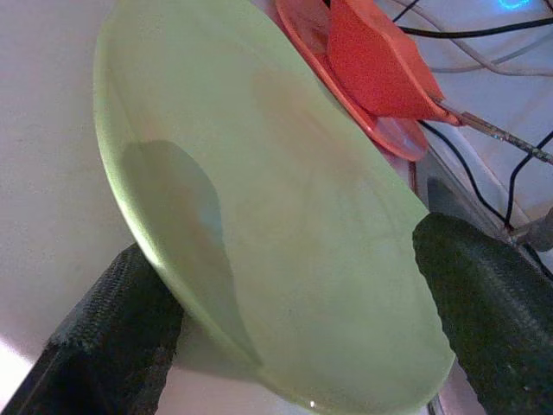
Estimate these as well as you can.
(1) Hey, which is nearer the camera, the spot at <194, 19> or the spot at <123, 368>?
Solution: The spot at <123, 368>.
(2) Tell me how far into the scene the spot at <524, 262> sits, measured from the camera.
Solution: 6.9 centimetres.
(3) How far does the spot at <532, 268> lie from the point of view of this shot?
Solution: 6.7 centimetres.
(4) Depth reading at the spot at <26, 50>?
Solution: 10.2 centimetres.
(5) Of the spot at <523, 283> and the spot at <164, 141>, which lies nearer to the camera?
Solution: The spot at <523, 283>.
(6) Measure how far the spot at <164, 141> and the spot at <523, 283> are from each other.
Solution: 9.4 centimetres.
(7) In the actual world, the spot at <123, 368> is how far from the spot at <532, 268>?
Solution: 7.9 centimetres.
